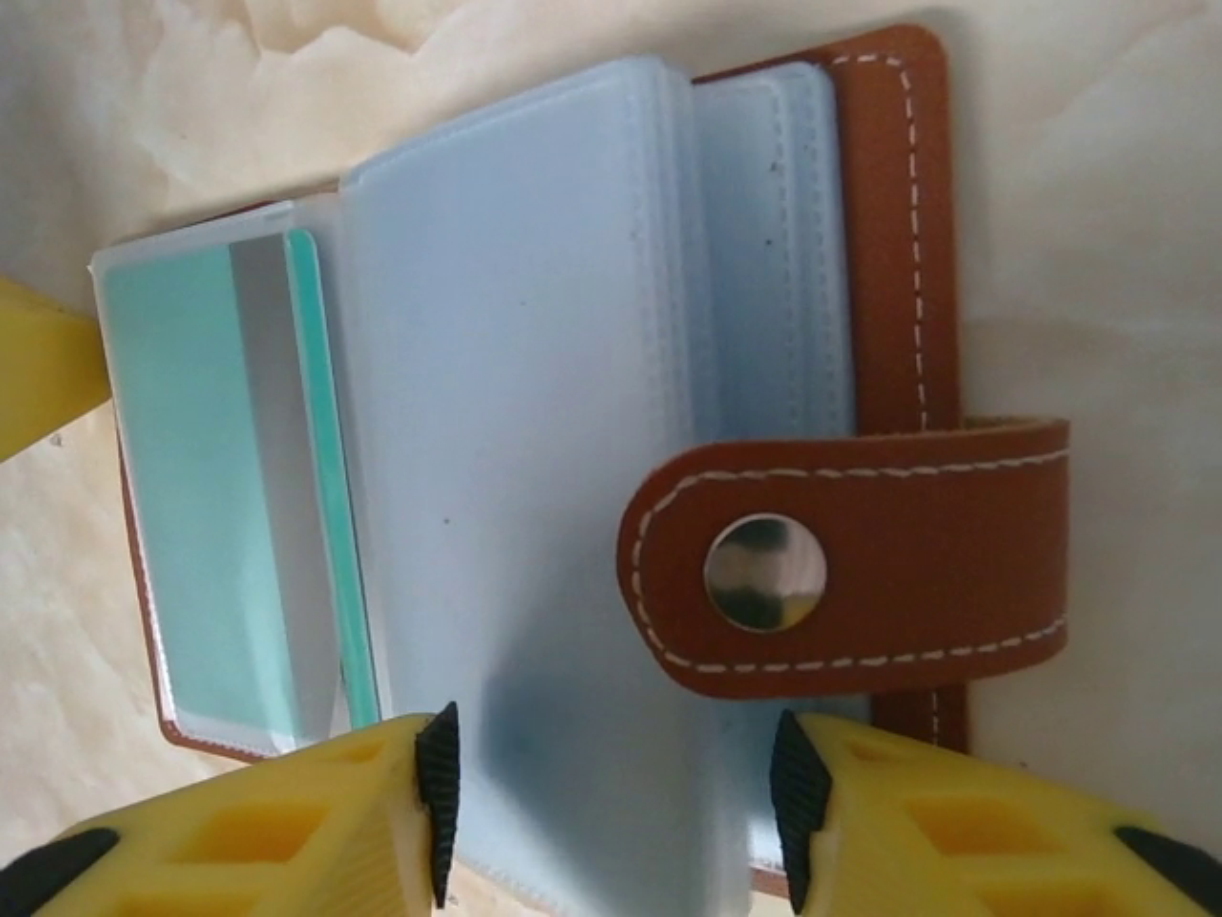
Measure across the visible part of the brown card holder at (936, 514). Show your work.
True size: about 6.4 cm
Edges: (820, 695), (946, 75)
Apparent size = sqrt((946 - 820)^2 + (695 - 75)^2) = 633 px
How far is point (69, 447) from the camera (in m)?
0.17
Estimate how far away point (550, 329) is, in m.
0.08
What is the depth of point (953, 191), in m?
0.08
